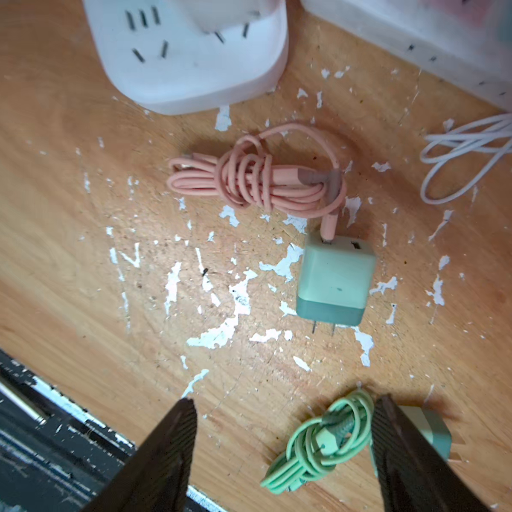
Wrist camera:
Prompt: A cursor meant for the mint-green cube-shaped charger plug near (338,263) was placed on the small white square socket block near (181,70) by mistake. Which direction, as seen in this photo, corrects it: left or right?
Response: right

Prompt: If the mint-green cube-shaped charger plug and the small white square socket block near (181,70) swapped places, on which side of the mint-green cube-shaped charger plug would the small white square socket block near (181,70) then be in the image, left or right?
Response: right

